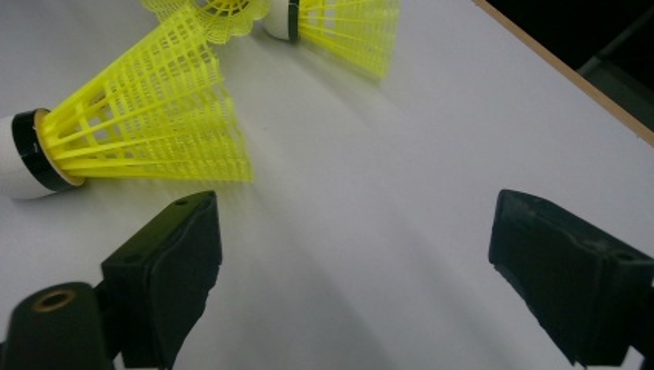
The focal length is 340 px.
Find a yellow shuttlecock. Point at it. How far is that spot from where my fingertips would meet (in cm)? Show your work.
Where the fingertips would meet: at (352, 210), depth ≈ 11.2 cm
Yellow shuttlecock: at (347, 26), depth ≈ 18.7 cm
Forward = object depth − fingertip depth = 18.7 − 11.2 = 7.5 cm
Right of the fingertips ≈ 0.3 cm
Down from the fingertips ≈ -9.7 cm
Straight-line distance = √(forward² + right² + down²) = √(7.5² + 0.3² + (-9.7)²) = 12.3 cm
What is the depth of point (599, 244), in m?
0.064
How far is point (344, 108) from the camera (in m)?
0.192
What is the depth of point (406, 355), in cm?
12.3
